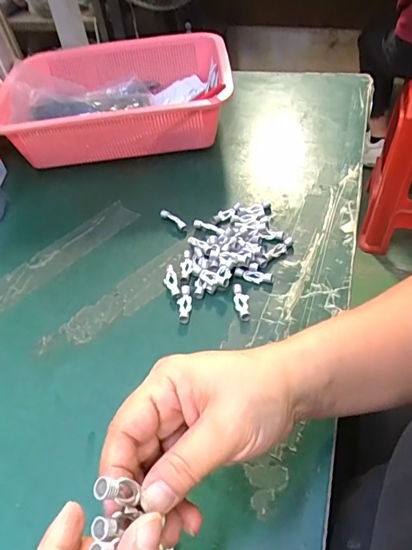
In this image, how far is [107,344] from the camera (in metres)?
0.392

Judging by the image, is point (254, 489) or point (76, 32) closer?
point (254, 489)

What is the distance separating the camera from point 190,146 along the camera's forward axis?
1.826 ft

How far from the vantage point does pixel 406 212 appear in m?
1.292

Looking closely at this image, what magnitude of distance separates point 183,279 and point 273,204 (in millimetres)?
143

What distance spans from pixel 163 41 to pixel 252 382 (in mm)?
556

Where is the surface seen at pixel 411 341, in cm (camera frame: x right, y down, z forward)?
(12.8, 4.1, 27.7)

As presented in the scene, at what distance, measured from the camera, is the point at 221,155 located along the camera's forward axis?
559 millimetres

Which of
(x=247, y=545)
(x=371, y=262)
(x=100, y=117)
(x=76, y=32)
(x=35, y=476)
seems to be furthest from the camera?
(x=371, y=262)

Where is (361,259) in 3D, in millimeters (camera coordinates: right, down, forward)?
(479, -49, 1360)

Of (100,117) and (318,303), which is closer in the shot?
(318,303)

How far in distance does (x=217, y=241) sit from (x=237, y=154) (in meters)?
0.174

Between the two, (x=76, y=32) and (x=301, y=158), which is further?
(x=76, y=32)

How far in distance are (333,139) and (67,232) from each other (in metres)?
0.353

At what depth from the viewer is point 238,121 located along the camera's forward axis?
614 millimetres

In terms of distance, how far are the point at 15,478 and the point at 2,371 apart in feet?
0.307

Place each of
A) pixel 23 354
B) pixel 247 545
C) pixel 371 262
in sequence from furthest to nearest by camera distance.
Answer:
pixel 371 262
pixel 23 354
pixel 247 545

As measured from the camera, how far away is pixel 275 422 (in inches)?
9.14

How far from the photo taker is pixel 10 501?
1.037ft

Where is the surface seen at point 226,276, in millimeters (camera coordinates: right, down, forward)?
(20, 1, 413)

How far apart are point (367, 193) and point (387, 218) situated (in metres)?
0.344

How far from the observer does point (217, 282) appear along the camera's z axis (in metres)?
0.409

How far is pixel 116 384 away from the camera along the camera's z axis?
36.5 cm
